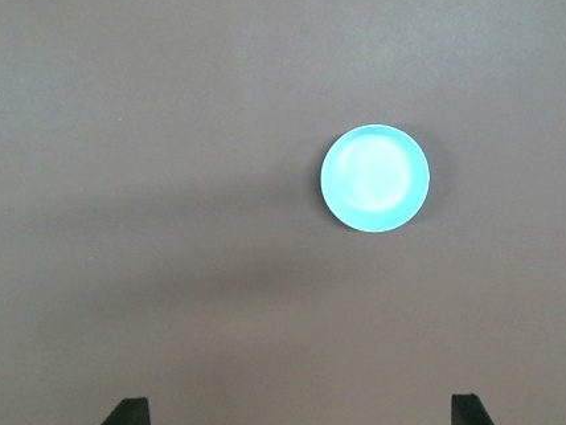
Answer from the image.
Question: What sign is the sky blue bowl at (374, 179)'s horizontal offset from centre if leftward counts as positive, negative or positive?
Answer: Negative.

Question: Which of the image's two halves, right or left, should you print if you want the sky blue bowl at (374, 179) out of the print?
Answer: Left.

